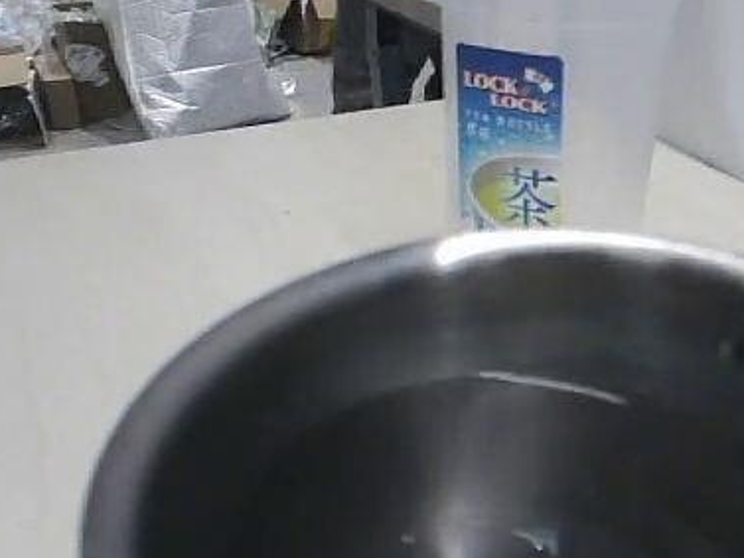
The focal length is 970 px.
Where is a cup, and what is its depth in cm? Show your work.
Location: (559, 77)
Opposite edges: (446, 73), (660, 73)
Apparent size = 660 - 446 = 214 px
Real size: about 7.1 cm
Depth = focal length * real size / apparent size = 970 * 7.1 / 214 = 32.2 cm
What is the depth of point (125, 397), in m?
0.36
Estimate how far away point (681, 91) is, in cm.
58.9
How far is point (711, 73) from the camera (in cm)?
56.2
